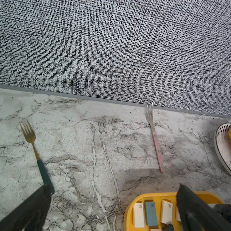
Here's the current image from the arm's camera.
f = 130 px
**what is distance of the green-handled fork at (42, 170) to the camera
Use inches. Just the number.**
12.0

**From where this photo was taken, how far away is the pink-handled fork at (157, 147) (inches)? Just the number.**
15.4

**which way to nudge the arm for the pink-handled fork at (157, 147), left or right**
right

